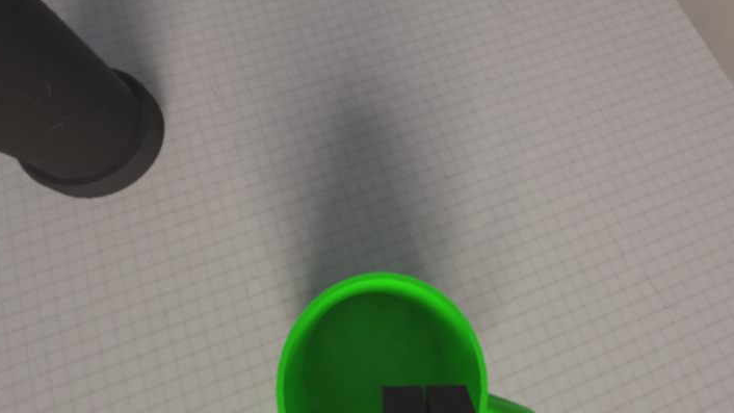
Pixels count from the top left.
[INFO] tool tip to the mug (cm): 17
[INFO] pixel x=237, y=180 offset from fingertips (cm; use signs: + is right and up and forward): [-11, 4, 20]
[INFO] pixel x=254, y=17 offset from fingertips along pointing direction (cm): 25
